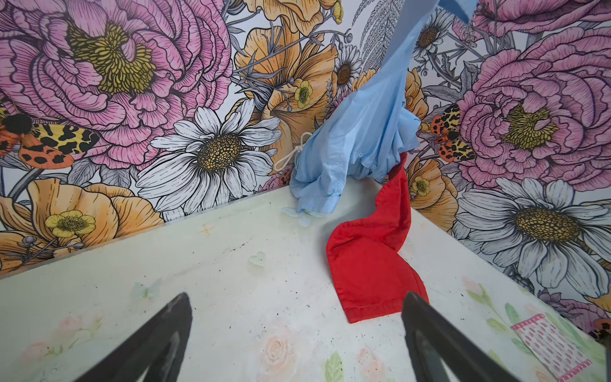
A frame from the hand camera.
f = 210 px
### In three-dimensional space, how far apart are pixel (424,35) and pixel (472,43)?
0.130 m

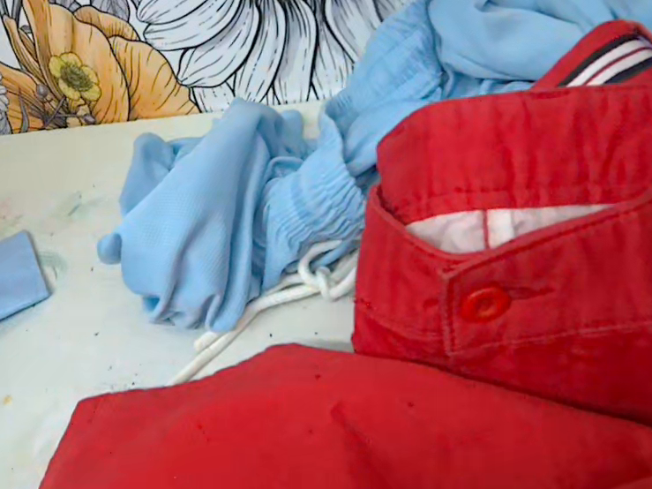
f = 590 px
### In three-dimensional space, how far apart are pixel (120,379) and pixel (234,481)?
0.160 m

